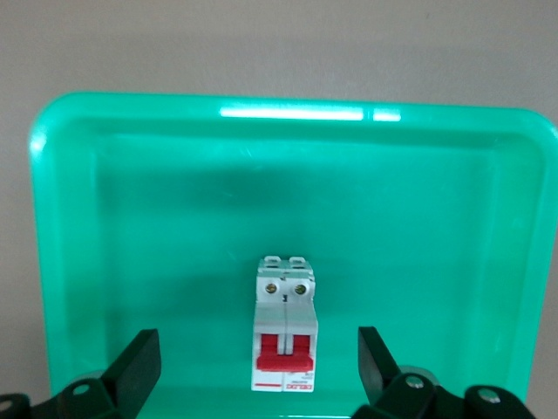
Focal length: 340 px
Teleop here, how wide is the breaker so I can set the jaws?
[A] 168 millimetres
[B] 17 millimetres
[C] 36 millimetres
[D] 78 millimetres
C
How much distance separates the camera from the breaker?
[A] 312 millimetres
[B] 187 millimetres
B
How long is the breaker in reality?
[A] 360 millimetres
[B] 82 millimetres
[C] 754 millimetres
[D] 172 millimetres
B
